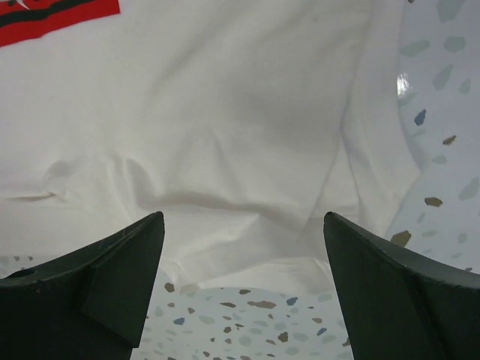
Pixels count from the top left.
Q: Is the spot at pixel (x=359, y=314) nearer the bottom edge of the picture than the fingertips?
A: Yes
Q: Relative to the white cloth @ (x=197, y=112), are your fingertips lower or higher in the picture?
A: Lower
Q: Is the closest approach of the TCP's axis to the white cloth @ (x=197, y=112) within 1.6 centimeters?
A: No
